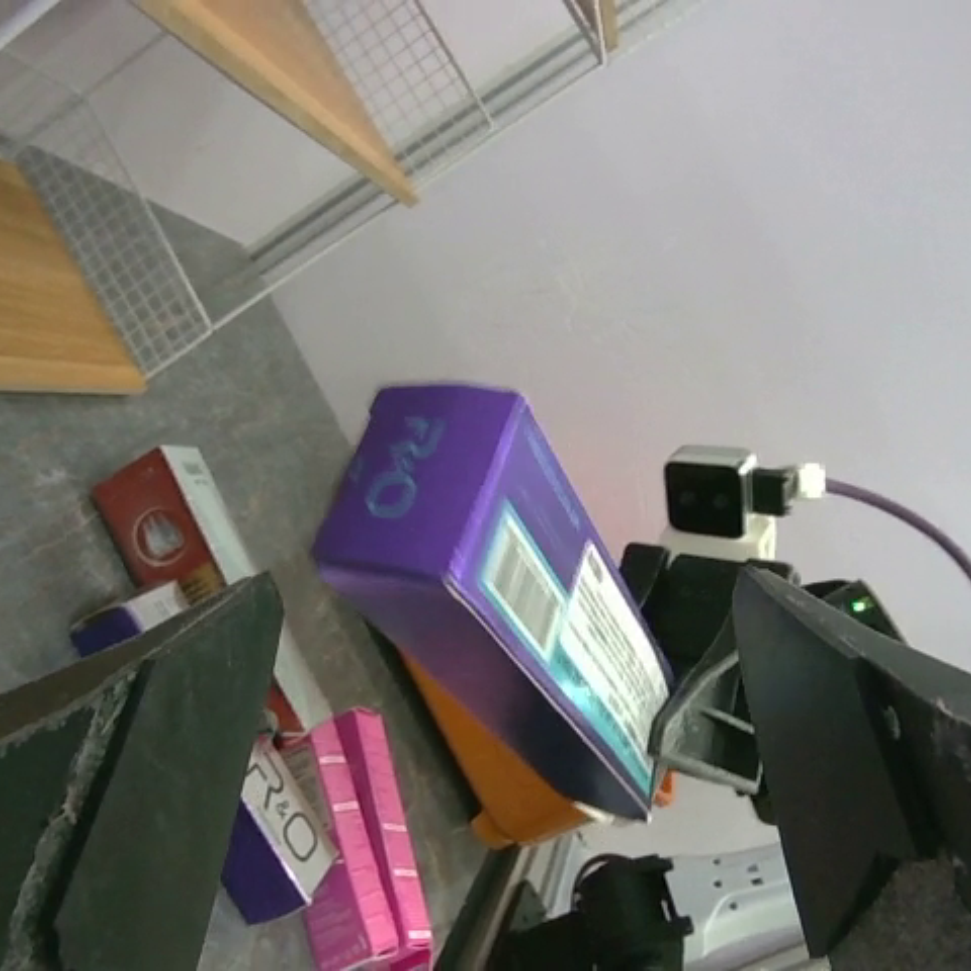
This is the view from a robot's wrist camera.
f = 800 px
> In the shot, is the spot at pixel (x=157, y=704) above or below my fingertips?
Below.
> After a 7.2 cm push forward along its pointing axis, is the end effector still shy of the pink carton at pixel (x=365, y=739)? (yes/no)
Yes.
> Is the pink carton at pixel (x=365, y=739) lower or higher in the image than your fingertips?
Lower.
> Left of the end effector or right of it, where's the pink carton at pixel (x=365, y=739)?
Left.
